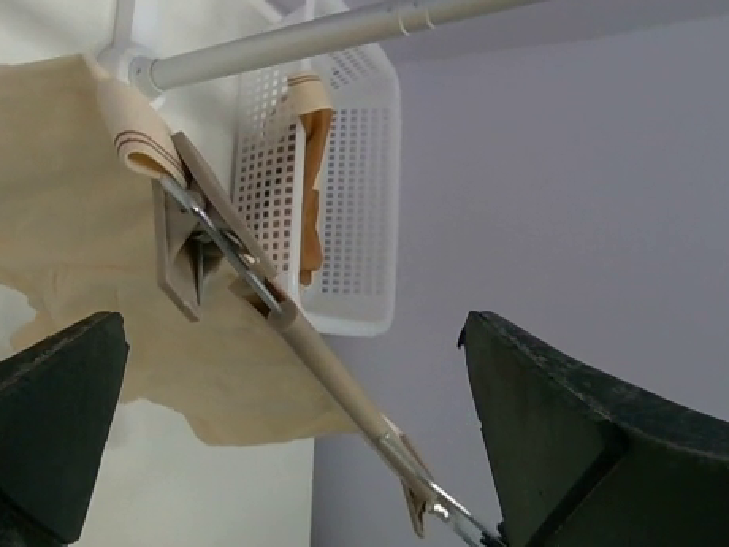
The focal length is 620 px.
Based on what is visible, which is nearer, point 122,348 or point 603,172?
point 122,348

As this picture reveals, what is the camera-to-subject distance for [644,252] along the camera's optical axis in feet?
2.43

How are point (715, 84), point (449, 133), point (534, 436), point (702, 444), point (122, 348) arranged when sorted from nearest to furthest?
1. point (702, 444)
2. point (534, 436)
3. point (122, 348)
4. point (715, 84)
5. point (449, 133)

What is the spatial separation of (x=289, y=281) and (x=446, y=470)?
15.02 inches

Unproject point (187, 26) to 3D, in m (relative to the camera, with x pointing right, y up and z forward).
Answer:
(-0.168, 0.234, 0.569)

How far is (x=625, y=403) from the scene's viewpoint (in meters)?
0.09

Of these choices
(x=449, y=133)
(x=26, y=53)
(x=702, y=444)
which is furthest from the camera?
(x=449, y=133)

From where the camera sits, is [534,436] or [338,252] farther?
[338,252]

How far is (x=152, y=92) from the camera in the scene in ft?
1.57

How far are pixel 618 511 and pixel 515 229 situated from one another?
2.432 feet

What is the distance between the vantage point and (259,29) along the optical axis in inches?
26.94

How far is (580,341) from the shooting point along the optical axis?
2.487ft

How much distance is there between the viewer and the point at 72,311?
279 mm

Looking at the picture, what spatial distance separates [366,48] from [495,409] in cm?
67.3

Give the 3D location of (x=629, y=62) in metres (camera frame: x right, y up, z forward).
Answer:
(0.320, 0.255, 0.763)

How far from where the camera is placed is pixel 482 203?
81.6cm

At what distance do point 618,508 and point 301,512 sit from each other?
765 millimetres

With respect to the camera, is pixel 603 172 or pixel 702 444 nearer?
pixel 702 444

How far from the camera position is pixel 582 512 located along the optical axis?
0.09 meters

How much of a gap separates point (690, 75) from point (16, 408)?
816 mm

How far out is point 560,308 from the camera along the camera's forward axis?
2.525 feet

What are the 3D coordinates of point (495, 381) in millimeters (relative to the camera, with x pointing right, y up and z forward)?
(26, -22, 129)

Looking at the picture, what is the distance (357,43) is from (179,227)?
0.26m
